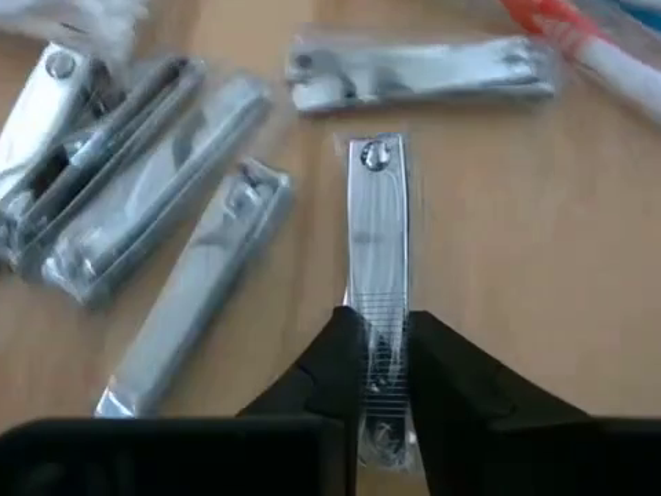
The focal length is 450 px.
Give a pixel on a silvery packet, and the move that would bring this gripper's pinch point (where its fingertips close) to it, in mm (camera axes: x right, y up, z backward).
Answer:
[376, 241], offset (0, 21, -2)

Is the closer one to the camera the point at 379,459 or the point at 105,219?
the point at 379,459

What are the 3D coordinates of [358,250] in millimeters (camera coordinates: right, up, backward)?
(7, -1, -111)

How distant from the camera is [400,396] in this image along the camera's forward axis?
0.316 ft

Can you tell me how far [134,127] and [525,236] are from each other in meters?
0.116

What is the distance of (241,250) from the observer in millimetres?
119

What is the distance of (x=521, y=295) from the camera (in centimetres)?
11.7

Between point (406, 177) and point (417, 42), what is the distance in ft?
0.183

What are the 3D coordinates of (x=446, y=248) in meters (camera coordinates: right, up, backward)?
(0.032, 0.000, -0.122)

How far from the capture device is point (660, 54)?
0.141 meters

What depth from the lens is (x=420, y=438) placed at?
8.7cm

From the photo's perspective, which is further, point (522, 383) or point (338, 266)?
point (338, 266)

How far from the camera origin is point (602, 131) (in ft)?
0.437

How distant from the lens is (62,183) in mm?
117

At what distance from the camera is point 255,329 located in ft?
0.377

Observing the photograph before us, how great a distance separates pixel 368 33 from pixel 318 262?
80 mm

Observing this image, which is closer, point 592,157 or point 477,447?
point 477,447

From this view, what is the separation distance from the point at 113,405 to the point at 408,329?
0.074m
